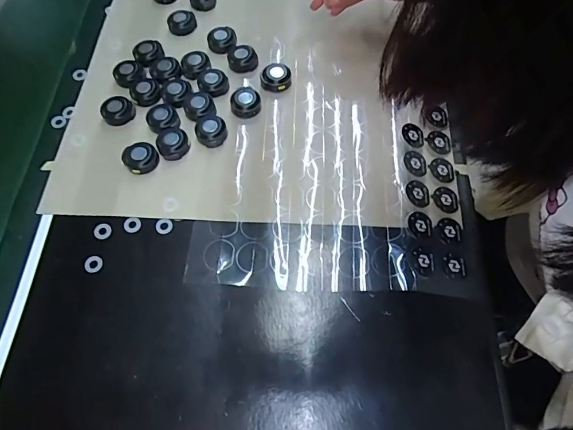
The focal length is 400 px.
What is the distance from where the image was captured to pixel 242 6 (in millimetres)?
491

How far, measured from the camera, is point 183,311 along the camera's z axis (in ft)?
1.010

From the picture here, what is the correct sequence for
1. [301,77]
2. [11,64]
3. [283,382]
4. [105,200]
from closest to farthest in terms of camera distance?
[283,382]
[105,200]
[301,77]
[11,64]

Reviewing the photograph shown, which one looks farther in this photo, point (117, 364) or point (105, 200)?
point (105, 200)

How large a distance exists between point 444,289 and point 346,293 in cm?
7.5

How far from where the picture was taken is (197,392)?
11.14 inches

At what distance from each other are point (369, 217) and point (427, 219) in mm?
46

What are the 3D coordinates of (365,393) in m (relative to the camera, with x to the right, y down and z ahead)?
(0.056, 0.126, 0.281)

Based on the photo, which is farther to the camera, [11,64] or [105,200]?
[11,64]

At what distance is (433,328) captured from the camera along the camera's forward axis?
291 mm

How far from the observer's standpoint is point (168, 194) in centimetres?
35.1

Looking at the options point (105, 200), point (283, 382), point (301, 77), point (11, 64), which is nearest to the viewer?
point (283, 382)

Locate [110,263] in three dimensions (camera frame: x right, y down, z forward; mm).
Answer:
(-146, 40, 328)

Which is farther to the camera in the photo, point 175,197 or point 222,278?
point 175,197

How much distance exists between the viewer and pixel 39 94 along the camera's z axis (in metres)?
1.095

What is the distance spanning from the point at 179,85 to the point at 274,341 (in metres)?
0.258

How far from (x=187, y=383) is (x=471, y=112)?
0.333 meters

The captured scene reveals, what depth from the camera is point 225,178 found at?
1.165 feet

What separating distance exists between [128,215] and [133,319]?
90 millimetres

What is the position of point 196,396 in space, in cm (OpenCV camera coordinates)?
(-6.4, 12.9, 28.2)

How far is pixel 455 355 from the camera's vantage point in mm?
285

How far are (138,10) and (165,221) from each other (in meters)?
0.275

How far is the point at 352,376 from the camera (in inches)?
11.26
